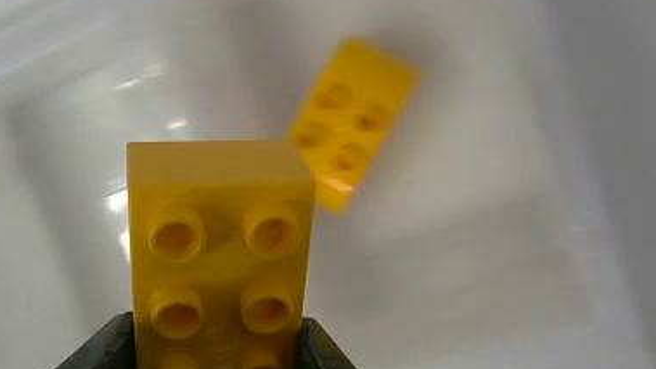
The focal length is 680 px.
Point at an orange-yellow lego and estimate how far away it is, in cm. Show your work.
Pixel: (218, 297)
Edge pixels: (133, 302), (303, 299)
Size in pixels = √((303 - 133)² + (302 - 299)²) = 170 px
Real size ≈ 3.0 cm
Depth = focal length · real size / size in pixels = 680 · 3.0 / 170 = 12.0 cm
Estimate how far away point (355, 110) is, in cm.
24.7
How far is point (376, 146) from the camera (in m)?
0.256
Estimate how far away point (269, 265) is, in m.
0.118
